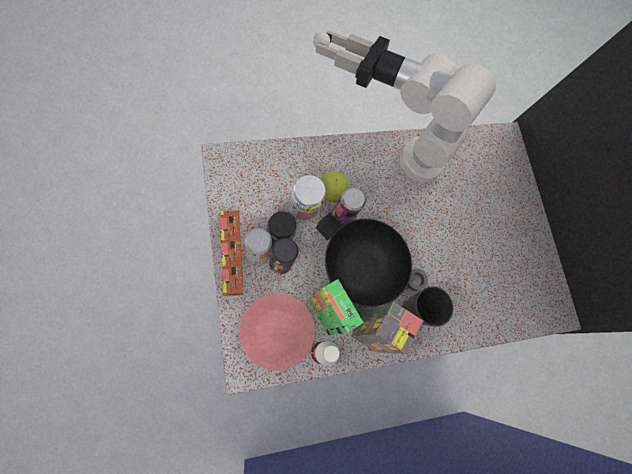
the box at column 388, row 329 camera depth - 28.8 inches
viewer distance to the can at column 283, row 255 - 31.3 inches
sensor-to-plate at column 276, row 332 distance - 34.7 inches
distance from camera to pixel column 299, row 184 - 34.2 inches
